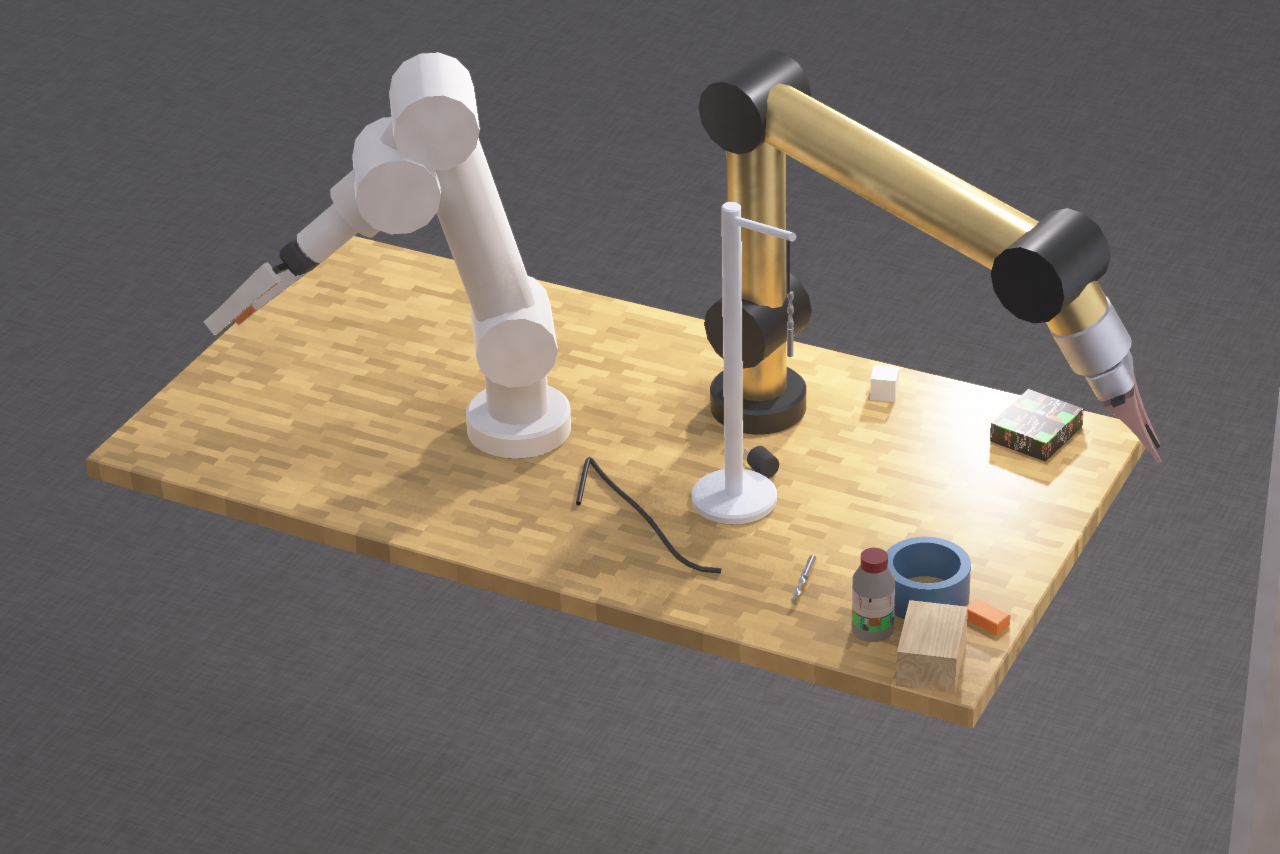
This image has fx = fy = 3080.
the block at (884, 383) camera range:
3.8 m
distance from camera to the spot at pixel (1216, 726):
4.6 m
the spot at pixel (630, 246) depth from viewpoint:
5.8 m
